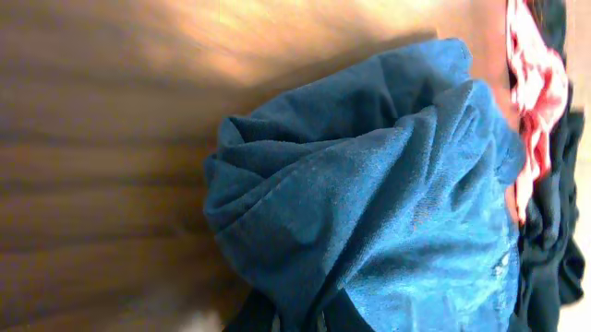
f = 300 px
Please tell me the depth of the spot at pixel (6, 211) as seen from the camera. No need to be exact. Roughly 61 millimeters
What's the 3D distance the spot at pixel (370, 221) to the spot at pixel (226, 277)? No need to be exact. Roughly 50 millimeters
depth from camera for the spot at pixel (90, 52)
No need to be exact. Roughly 71 millimeters
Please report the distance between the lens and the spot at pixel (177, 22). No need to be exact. Roughly 86 millimeters
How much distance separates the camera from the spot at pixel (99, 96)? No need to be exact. Roughly 72 millimeters
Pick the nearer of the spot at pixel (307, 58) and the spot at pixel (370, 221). The spot at pixel (370, 221)
